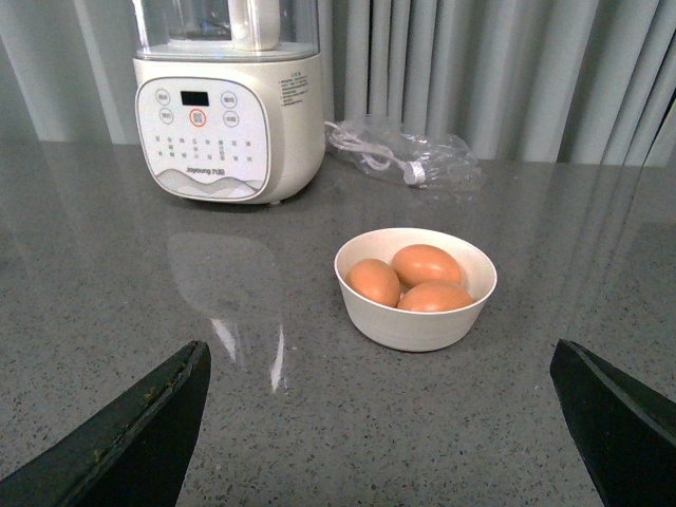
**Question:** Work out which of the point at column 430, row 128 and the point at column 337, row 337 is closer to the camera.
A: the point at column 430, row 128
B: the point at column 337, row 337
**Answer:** B

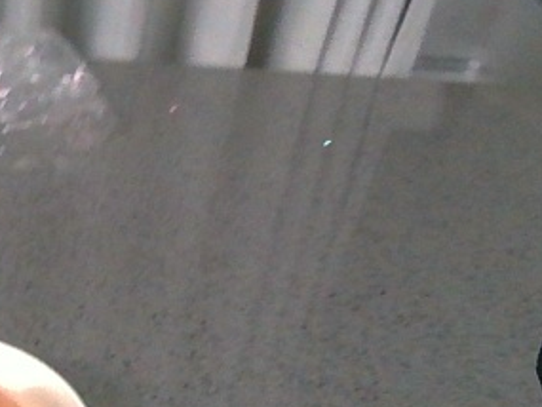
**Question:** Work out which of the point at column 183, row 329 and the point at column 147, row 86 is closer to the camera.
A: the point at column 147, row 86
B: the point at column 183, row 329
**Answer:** B

